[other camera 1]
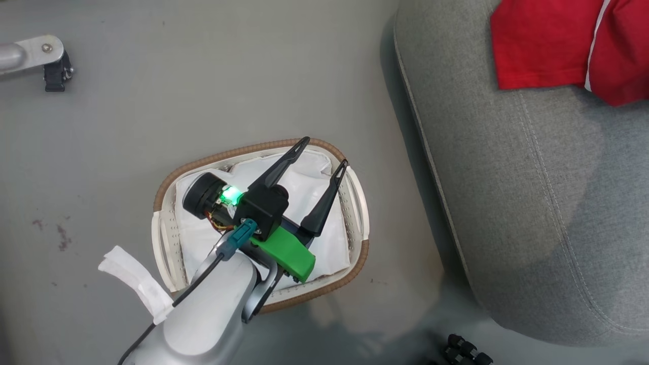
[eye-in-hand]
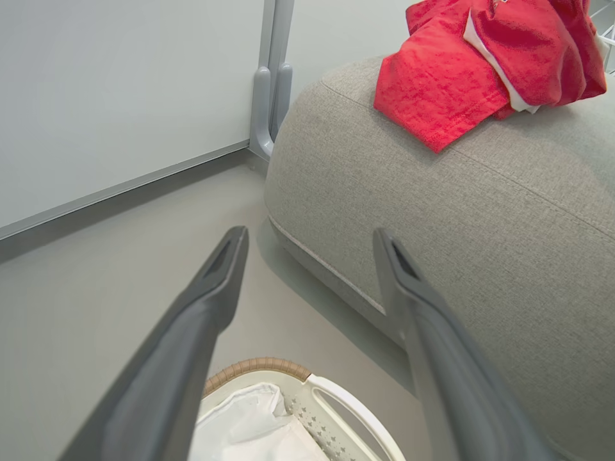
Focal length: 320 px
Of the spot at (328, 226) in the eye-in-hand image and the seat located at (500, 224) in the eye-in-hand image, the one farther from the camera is the spot at (328, 226) in the eye-in-hand image.
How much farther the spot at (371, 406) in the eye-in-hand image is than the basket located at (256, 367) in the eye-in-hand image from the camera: 5.4 in.
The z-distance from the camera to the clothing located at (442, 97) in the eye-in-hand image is 11.5 in.
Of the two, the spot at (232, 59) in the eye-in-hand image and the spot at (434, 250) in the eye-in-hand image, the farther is the spot at (232, 59) in the eye-in-hand image.
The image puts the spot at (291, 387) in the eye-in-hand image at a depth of 11.9 in.
